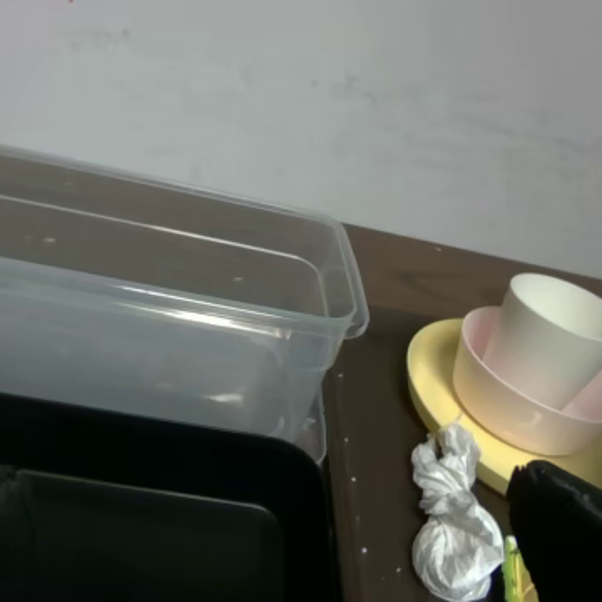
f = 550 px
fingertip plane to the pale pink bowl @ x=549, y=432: 7.7in
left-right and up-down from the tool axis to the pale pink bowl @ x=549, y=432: right by 6.9in, then down by 5.8in
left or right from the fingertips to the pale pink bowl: right
